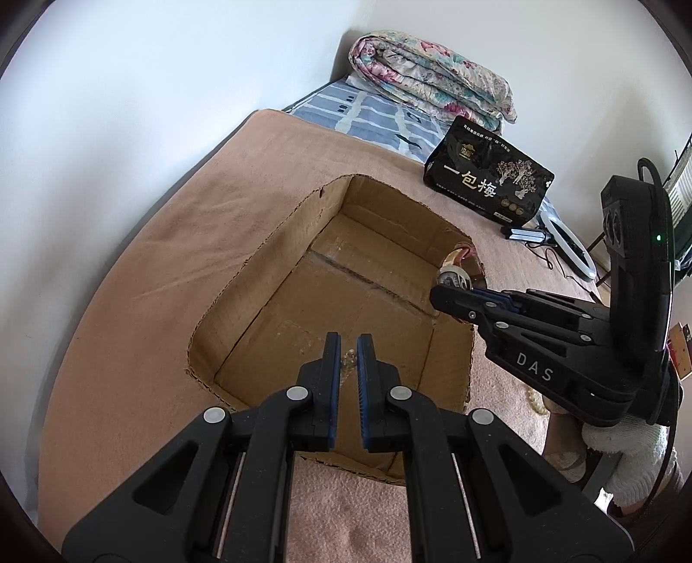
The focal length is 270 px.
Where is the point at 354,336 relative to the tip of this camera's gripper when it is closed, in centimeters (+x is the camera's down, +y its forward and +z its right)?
(2.2, 10.3, 0.7)

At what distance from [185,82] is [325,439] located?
1.190 feet

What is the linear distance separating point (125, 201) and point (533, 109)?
74.66 inches

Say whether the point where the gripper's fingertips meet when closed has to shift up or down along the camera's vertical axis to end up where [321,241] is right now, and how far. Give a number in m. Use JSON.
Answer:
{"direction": "up", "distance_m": 0.069}

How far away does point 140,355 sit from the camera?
163mm

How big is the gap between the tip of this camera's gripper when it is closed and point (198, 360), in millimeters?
95

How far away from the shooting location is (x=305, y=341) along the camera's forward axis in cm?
21.6

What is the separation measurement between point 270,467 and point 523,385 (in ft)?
1.07

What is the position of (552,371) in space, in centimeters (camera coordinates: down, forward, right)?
(4.1, 8.1, 8.6)

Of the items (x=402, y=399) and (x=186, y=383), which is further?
(x=186, y=383)

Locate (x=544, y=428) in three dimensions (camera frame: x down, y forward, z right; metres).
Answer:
(0.195, 0.222, 0.247)

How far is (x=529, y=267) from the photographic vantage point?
16.74 inches

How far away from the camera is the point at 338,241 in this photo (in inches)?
11.61

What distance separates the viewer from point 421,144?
62.1 cm

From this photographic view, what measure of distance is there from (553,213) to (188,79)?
3.748 ft

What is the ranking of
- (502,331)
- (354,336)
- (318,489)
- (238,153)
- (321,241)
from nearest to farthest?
(502,331) → (318,489) → (354,336) → (321,241) → (238,153)

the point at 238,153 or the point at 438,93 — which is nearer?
the point at 238,153

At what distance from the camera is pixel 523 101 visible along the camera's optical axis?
1.09 m

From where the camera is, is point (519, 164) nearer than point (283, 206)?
No

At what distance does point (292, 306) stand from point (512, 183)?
45.0 centimetres

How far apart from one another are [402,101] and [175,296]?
1.07m

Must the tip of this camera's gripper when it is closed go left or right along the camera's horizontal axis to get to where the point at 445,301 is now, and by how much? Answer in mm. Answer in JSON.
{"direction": "right", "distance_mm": 67}

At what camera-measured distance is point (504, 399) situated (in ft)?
0.78

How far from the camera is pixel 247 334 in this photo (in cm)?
20.3

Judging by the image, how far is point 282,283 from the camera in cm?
24.4

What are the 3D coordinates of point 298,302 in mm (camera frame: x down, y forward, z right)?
(26, 237, -44)

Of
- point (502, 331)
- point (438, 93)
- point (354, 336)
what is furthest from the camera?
point (438, 93)
